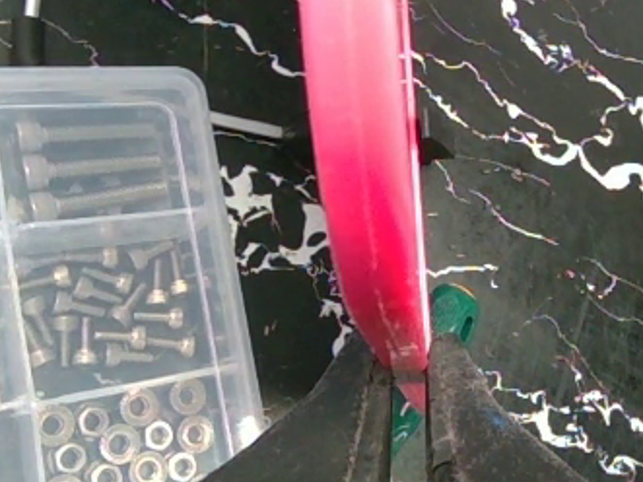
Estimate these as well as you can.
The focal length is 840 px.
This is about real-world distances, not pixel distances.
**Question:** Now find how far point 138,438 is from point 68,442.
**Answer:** 2.0 centimetres

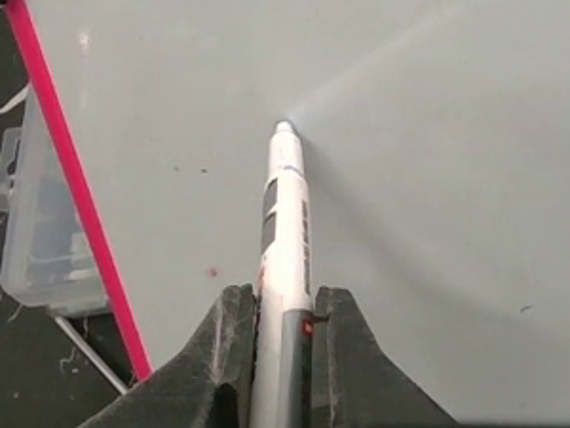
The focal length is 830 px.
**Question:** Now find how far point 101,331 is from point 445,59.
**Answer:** 23.5 centimetres

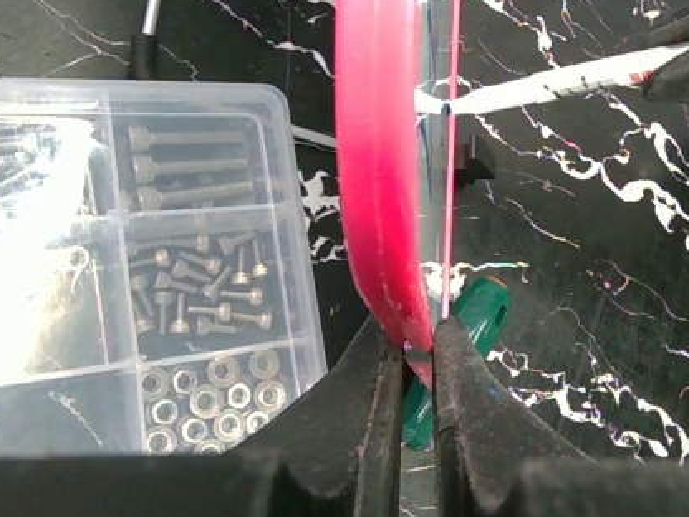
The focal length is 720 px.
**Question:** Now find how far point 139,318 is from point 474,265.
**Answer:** 17.3 centimetres

